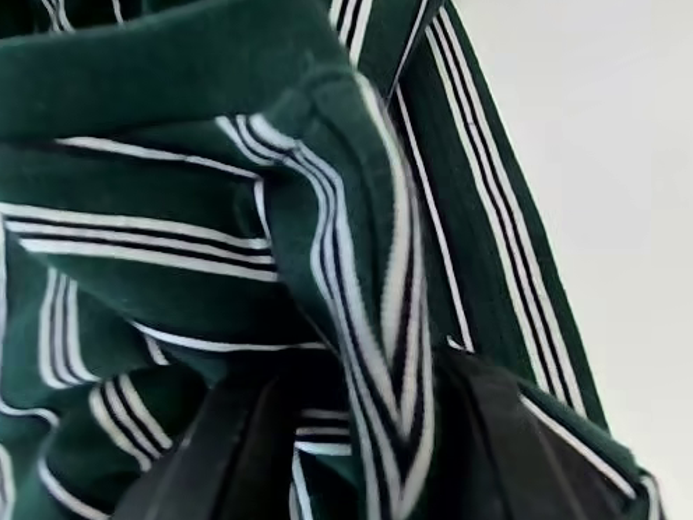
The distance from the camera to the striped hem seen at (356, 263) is 6.4 centimetres.
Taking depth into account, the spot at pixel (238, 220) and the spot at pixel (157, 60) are 2.8 centimetres apart.
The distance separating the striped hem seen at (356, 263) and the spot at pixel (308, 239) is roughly 1.2 centimetres.
